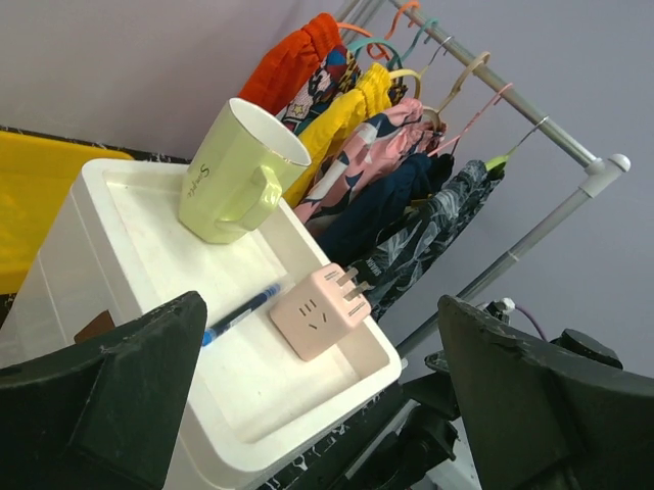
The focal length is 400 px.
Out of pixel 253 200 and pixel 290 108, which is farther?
pixel 290 108

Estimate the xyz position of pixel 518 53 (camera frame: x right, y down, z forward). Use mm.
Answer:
(385, -396, 799)

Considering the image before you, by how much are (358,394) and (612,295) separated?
0.66 meters

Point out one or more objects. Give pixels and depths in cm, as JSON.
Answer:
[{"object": "plain navy shorts", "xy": [380, 209], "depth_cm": 52.5}]

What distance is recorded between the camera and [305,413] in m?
0.27

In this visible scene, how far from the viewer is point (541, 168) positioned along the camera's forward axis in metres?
0.78

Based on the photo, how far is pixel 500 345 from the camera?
9.8cm

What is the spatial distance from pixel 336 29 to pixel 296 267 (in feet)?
1.28

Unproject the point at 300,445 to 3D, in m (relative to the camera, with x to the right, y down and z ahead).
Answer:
(-0.018, 0.128, 0.257)

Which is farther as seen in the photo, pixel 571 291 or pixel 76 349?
pixel 571 291

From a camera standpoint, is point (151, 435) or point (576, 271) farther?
point (576, 271)

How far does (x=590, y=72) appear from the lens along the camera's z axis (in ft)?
2.42

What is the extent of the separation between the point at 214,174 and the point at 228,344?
0.13m

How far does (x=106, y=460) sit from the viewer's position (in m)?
0.08

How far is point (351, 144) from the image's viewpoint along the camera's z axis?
0.51 metres

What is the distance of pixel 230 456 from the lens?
0.718ft

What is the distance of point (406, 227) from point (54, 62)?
0.61 metres

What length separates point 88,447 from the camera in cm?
7.5
